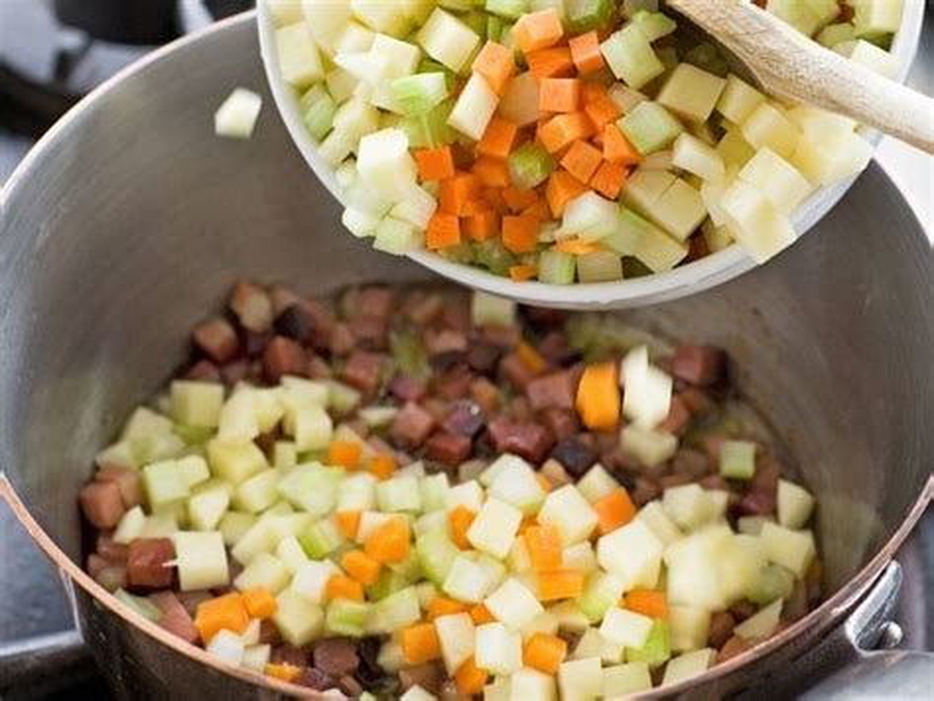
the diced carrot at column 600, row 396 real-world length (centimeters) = 1.4
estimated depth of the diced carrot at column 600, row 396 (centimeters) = 52.1
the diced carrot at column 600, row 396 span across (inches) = 0.3
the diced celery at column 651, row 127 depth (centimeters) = 44.1
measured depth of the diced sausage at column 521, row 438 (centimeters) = 52.2
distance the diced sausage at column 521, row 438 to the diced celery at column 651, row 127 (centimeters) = 10.2
